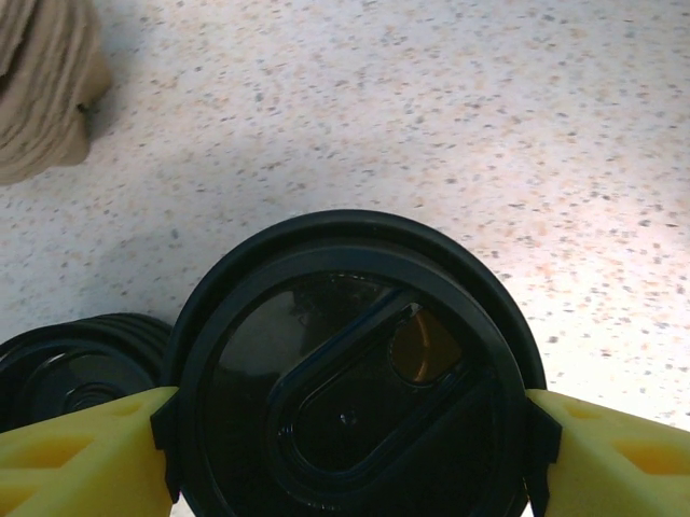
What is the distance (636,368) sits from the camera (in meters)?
0.192

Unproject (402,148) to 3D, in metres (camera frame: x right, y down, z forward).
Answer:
(0.029, -0.056, 0.213)

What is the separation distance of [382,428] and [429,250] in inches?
1.61

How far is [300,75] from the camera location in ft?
0.728

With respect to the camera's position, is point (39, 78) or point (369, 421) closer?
point (369, 421)

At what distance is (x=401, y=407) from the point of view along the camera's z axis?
0.300ft

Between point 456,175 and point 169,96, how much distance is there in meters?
0.160

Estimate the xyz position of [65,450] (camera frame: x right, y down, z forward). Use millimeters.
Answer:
(-47, 33, 70)

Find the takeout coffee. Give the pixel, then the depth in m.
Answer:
(357, 366), 0.092 m

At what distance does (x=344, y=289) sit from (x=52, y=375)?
5.97 inches

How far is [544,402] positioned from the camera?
8.1 cm

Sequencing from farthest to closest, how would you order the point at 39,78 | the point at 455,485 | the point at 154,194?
the point at 154,194 > the point at 39,78 > the point at 455,485

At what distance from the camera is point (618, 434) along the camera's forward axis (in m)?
0.068

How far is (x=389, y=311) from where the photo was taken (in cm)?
8.9

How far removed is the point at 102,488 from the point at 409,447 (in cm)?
5.6

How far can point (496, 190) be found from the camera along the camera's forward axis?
206mm

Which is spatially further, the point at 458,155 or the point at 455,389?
the point at 458,155

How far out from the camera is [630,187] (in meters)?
0.200
